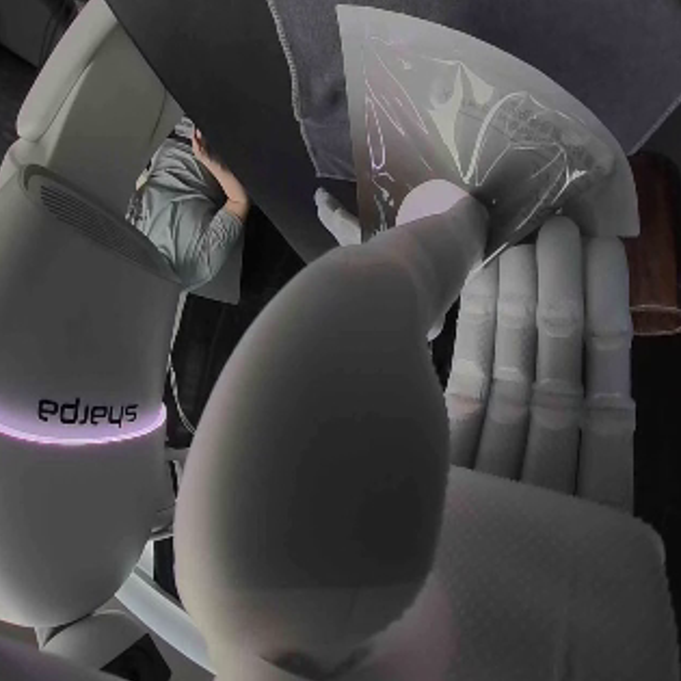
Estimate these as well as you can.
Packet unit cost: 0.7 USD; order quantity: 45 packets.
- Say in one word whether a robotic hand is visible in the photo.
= Yes
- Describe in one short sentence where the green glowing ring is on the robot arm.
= The glowing ring around the robot arm at the left is pinkish-purple, not green.
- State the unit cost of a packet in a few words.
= 0.7 USD per packet
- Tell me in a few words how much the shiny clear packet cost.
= Can't tell from the photo.
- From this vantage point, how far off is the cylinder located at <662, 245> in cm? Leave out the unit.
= 11.2
